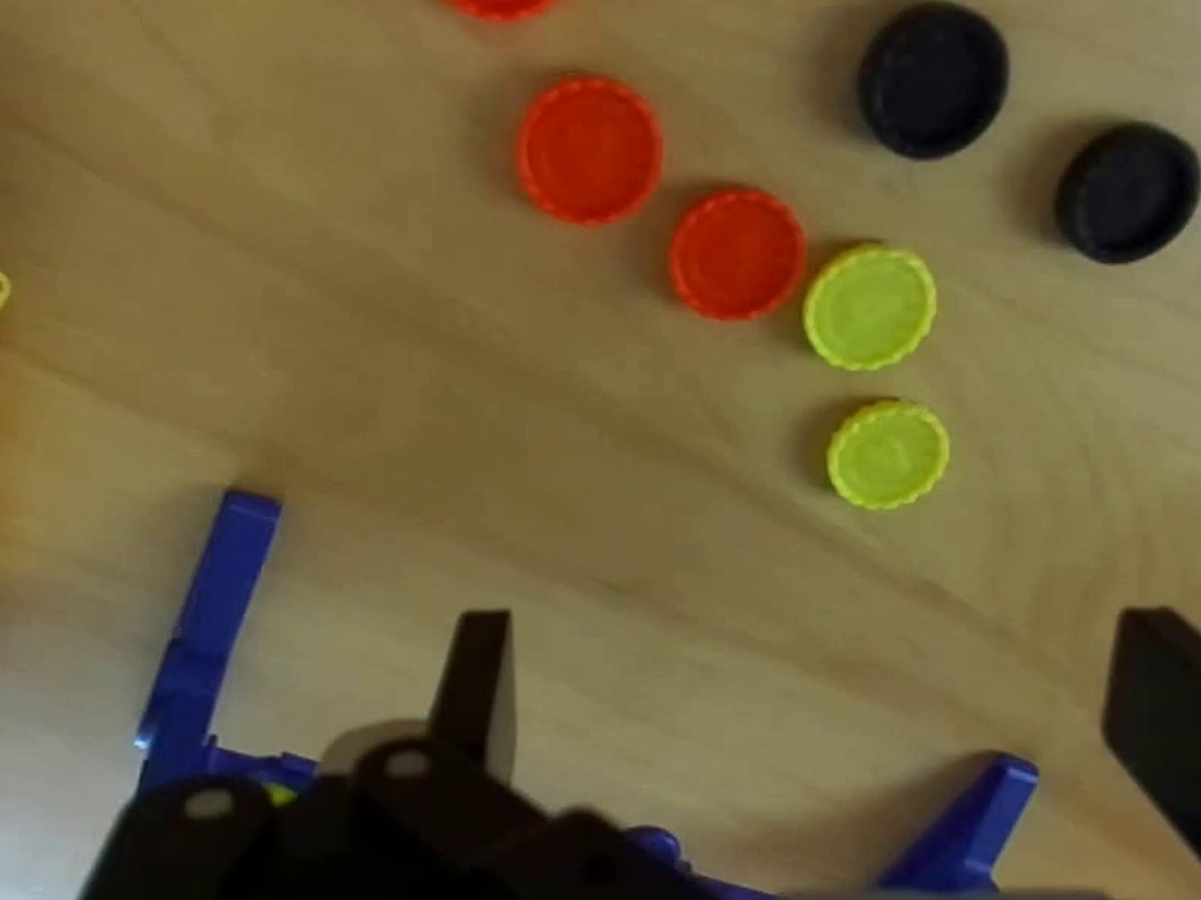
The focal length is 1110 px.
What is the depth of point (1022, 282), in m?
0.275
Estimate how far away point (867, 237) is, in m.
0.265
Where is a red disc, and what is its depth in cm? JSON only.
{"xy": [741, 236], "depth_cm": 25.8}
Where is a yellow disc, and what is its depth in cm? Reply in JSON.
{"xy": [876, 297], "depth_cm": 27.0}
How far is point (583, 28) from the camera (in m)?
0.232
